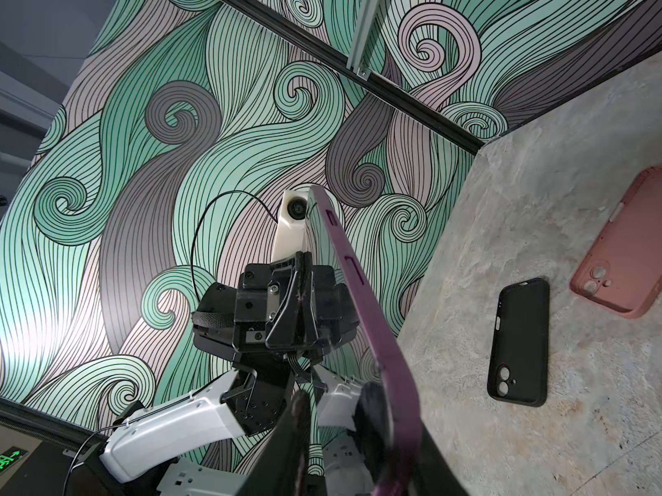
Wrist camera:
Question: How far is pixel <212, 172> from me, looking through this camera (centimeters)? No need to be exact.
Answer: Estimated at 70 cm.

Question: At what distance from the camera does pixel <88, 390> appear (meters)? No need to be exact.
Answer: I'd estimate 0.69 m.

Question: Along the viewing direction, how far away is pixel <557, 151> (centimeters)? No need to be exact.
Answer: Estimated at 43 cm.

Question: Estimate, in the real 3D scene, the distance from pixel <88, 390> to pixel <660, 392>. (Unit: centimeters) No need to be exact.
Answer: That's roughly 97 cm.

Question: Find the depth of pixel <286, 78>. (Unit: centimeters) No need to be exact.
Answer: Approximately 71 cm.

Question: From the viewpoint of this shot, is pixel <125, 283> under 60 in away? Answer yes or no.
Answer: yes

